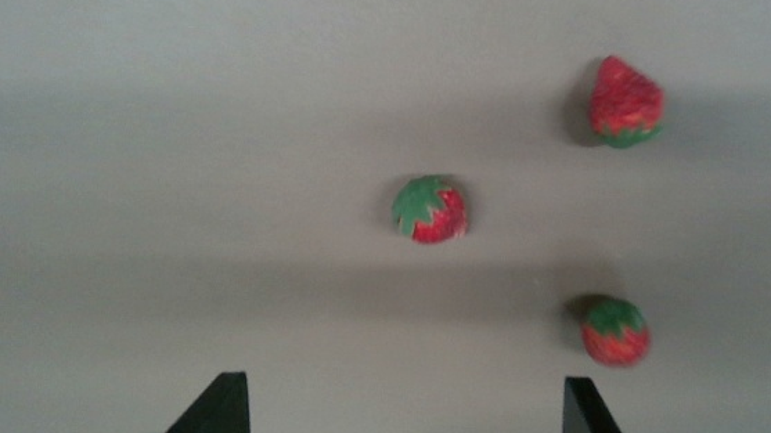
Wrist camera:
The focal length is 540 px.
The strawberry at (429, 206): how do the jaws need to move on all three axes to get there (cm)? No need to be exact. Format: JSON Count right and down and forward as positive.
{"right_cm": 0, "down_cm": -4, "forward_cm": 8}
